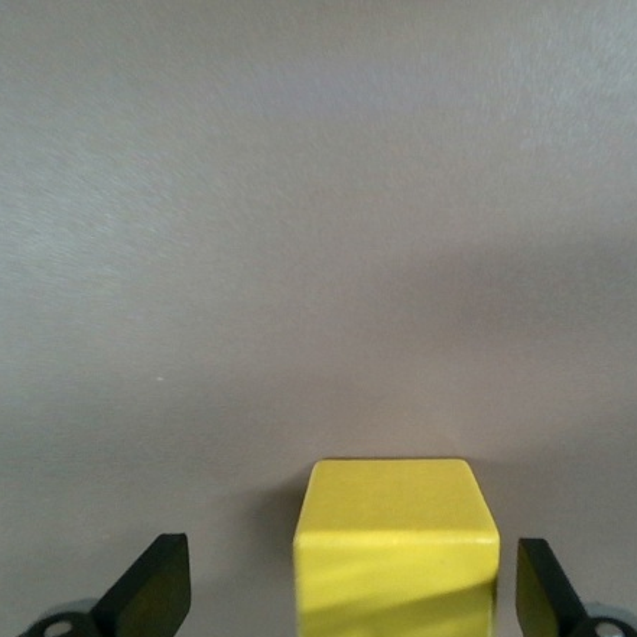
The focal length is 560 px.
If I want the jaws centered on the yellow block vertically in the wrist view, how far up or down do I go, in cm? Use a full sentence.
The end-effector-frame vertical offset from the gripper line to the yellow block comes out to 1.7 cm up.
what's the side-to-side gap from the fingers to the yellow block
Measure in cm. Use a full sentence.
Laterally, the yellow block lies away from the gripper tips by 1.1 cm to the right.
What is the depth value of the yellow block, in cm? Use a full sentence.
The yellow block is at a depth of 13.7 cm.
